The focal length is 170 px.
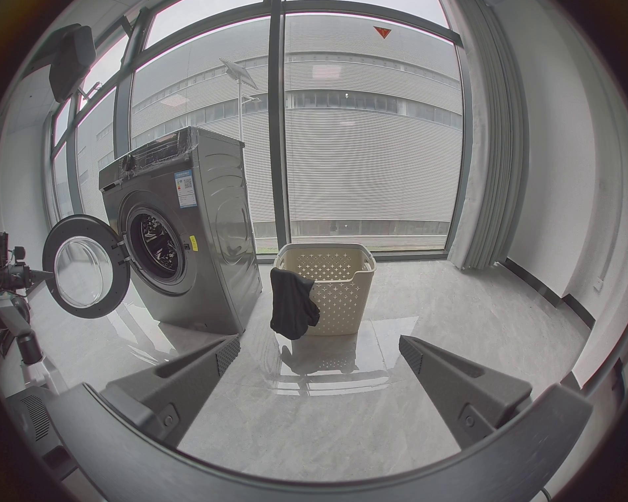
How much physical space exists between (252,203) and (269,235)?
279 mm

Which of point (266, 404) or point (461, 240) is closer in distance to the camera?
point (266, 404)

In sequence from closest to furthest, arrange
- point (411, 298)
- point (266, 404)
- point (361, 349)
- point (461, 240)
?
point (266, 404), point (361, 349), point (411, 298), point (461, 240)

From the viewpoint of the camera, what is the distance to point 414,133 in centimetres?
99.7

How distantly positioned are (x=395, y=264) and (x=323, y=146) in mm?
1047

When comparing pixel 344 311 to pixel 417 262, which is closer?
pixel 344 311

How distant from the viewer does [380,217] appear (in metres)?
1.282

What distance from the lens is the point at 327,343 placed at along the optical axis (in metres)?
0.692

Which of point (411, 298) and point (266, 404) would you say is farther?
point (411, 298)

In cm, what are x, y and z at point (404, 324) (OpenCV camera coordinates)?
(45.5, 36.7, 75.7)

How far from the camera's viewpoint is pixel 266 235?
1.316 meters

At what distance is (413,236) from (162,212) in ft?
5.391

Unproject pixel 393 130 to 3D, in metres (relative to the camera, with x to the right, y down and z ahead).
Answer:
(0.570, -0.867, 1.002)

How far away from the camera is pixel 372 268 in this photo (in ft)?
2.111

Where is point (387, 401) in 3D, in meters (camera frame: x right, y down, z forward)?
(0.253, 0.521, 0.440)

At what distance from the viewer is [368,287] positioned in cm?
60.8

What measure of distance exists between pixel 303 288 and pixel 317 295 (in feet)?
0.236

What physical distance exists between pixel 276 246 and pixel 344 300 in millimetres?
864

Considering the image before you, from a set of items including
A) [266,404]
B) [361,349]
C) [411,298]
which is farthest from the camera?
[411,298]

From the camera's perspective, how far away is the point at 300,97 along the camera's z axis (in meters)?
0.915

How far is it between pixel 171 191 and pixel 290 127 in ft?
3.045

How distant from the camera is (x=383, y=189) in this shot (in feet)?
3.901

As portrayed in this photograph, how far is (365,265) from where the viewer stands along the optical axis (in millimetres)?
735
